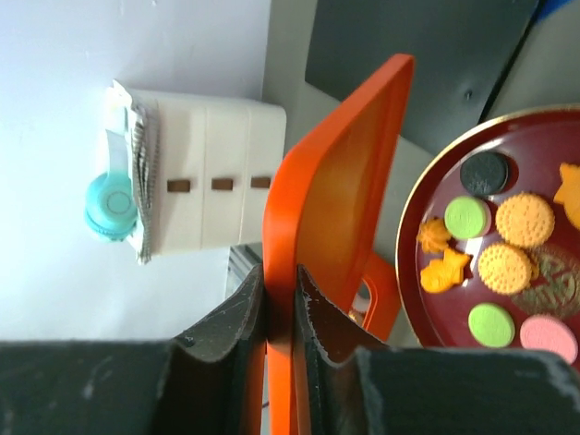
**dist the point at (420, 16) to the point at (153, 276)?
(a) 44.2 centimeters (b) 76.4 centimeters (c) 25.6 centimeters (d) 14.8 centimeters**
b

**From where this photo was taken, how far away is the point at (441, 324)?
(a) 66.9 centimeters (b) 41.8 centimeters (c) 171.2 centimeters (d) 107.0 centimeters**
b

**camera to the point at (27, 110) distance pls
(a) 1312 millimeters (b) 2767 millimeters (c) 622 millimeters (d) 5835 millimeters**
c

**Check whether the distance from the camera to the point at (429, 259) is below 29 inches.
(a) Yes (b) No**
a

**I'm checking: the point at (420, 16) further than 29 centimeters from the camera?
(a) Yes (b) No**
a

